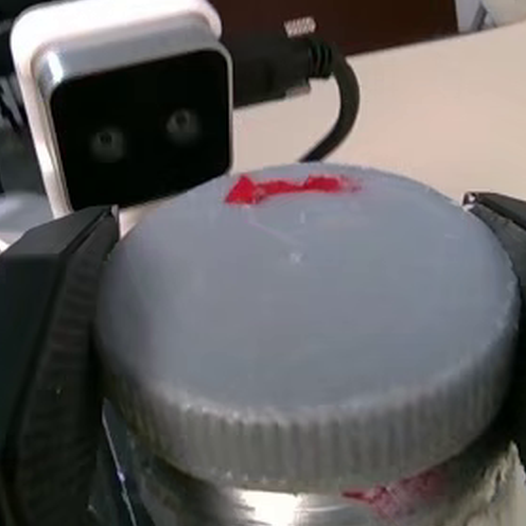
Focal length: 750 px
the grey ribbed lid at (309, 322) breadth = 1.8 inches
